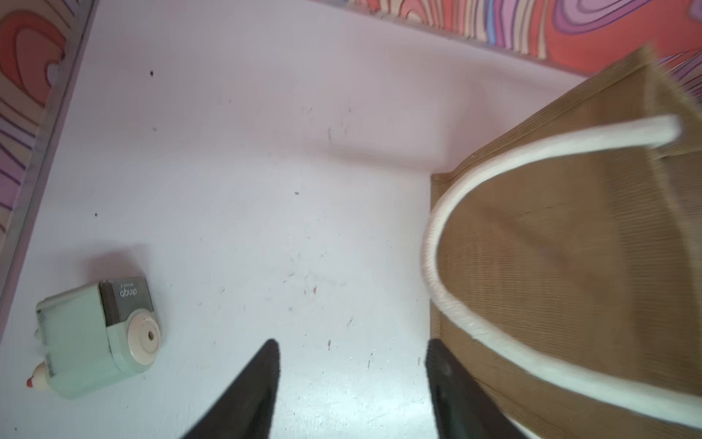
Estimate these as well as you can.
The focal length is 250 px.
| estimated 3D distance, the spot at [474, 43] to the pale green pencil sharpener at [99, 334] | 622 millimetres |
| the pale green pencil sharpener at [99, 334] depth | 209 millimetres |
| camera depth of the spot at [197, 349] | 272 millimetres |
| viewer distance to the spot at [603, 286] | 161 millimetres |
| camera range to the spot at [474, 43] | 435 millimetres |
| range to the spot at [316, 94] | 349 millimetres |
